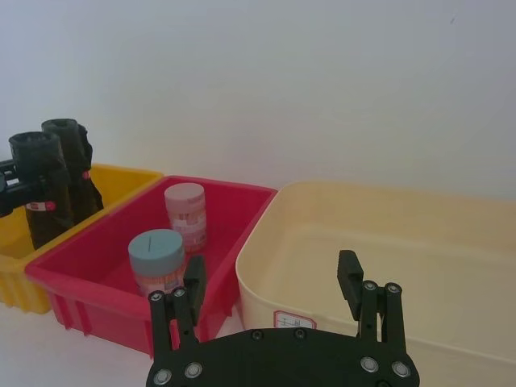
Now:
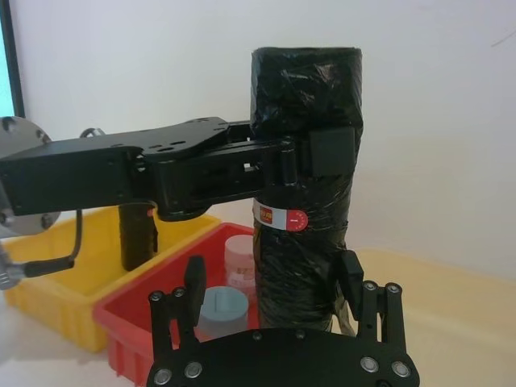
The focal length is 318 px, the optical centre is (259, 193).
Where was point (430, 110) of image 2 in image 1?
[351, 34]
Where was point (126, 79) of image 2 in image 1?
[42, 39]
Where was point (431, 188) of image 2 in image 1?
[362, 113]
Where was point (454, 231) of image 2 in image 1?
[387, 153]
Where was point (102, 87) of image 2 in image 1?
[17, 52]
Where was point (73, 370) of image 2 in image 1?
[22, 331]
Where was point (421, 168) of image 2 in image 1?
[350, 95]
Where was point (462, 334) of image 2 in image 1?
[399, 245]
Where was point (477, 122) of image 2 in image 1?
[396, 40]
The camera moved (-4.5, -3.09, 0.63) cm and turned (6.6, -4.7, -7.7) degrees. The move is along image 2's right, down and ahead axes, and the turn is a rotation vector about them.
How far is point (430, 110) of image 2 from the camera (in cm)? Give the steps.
Match in image 1: (351, 34)
Lens distortion: small
Without the rotation = (351, 34) rotated by (-6.6, 4.7, 7.7) degrees = (393, 88)
Disparity in x = 393 - 430 = -37 px
Pixels from centre = 393 - 259 = 134 px
Depth = (focal length * move right - pixels from centre * move ahead) / disparity = (318 * (-4.5) - 134 * 0.63) / (-37) = (-1431 - 84.42) / (-37) = -1515.42 / (-37) = 41.0 cm
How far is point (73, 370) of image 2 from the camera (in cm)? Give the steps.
Match in image 1: (22, 331)
Lens distortion: small
Without the rotation = (22, 331) rotated by (-6.6, 4.7, 7.7) degrees = (31, 335)
Disparity in x = 31 - 73 = -42 px
Pixels from centre = 31 - 259 = -228 px
Depth = (focal length * move right - pixels from centre * move ahead) / disparity = (318 * (-4.5) - (-228) * 0.63) / (-42) = (-1431 - (-143.64)) / (-42) = -1287.36 / (-42) = 30.7 cm
